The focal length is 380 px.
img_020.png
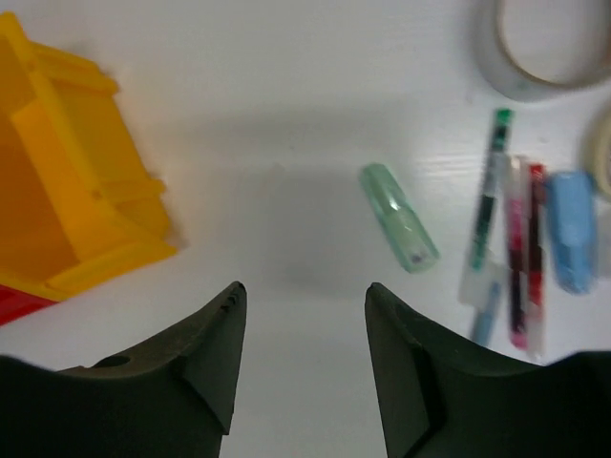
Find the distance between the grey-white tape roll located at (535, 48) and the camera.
Around 24.0 centimetres
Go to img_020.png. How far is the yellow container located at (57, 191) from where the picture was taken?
Around 33.0 centimetres
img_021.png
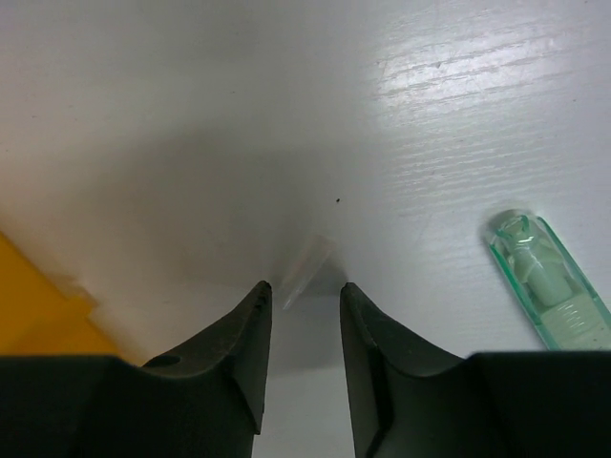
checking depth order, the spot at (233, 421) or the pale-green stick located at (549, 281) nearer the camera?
The spot at (233, 421)
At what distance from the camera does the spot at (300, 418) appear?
Around 18.3 centimetres
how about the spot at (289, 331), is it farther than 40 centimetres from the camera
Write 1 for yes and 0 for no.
0
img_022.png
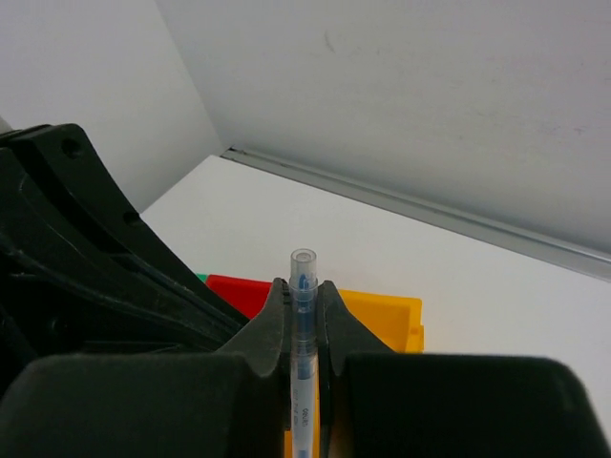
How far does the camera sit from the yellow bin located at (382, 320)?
Around 37.6 centimetres
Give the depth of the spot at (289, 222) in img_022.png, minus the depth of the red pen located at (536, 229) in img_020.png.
32.0 centimetres
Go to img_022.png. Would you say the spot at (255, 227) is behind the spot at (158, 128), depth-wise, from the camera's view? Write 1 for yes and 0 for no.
0
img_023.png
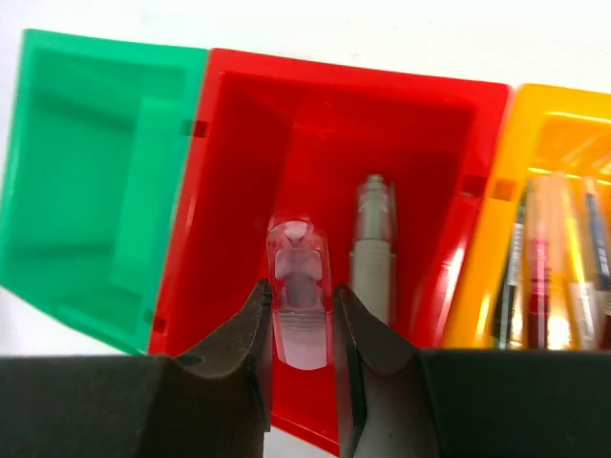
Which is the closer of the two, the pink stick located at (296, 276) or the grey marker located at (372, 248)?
The pink stick
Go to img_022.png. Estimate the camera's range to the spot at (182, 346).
Around 13.5 centimetres
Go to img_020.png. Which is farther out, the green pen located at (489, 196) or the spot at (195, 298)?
The spot at (195, 298)
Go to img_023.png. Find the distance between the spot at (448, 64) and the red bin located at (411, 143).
Around 5.1 centimetres
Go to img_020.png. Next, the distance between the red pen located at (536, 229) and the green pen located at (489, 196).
Around 3.9 centimetres
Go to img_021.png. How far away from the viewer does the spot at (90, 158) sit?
Around 13.5 centimetres
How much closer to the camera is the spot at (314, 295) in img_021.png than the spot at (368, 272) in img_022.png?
32.6 centimetres
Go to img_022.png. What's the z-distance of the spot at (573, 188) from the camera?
Around 42.7 centimetres
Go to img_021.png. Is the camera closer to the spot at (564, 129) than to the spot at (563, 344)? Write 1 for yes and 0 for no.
1
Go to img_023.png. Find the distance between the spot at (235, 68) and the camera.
Around 15.2 centimetres
